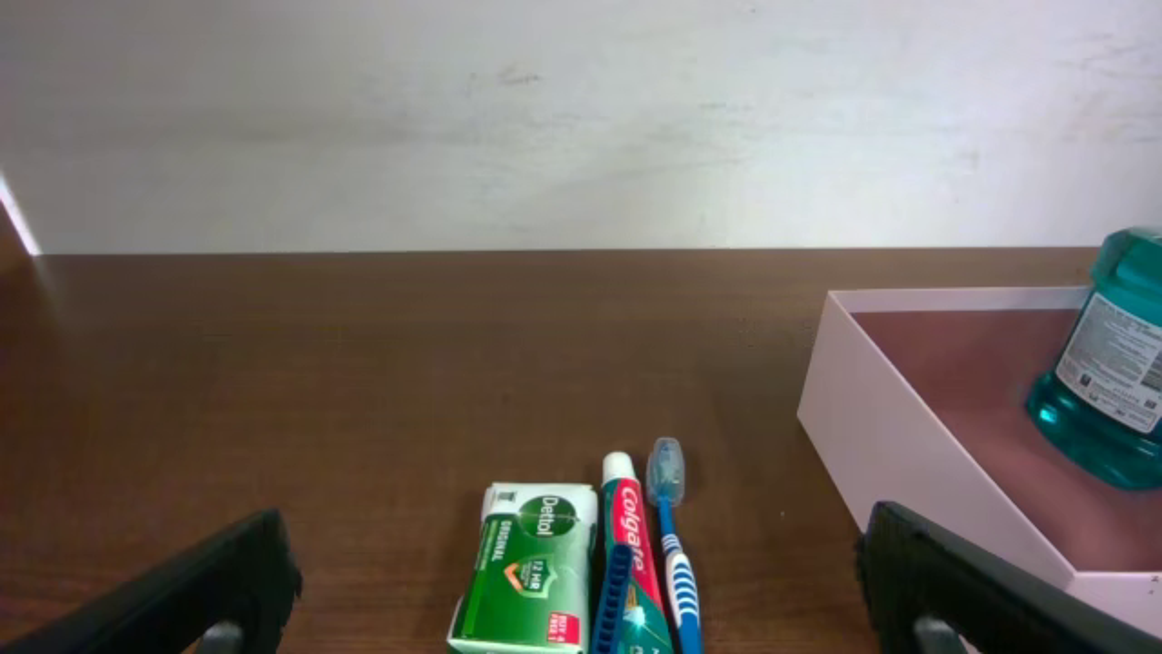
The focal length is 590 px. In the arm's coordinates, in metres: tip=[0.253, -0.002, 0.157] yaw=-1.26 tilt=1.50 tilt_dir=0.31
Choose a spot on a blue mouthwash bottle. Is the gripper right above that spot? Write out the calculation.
Blue mouthwash bottle: at (1095, 398)
Going straight down, the gripper lands: below the image
Error right in the image ~ 0.289 m
Error up in the image ~ 0.200 m
Image right, in the arm's axes = (cos(yaw), sin(yaw)) = (cos(-1.26), sin(-1.26)) = (0.306, -0.952)
Image up, in the arm's axes = (-sin(yaw), cos(yaw)) = (0.952, 0.306)
Move = error right * image right + error up * image up = 0.289 * (0.306, -0.952) + 0.200 * (0.952, 0.306) = (0.279, -0.214) m
New position = tip + move = (0.253, -0.002) + (0.279, -0.214) = (0.532, -0.216) m
Length of the move = sqrt(0.279**2 + (-0.214)**2) = 0.352 m
Lined up (within 0.02 m)? 0.352 >= 0.02, so no
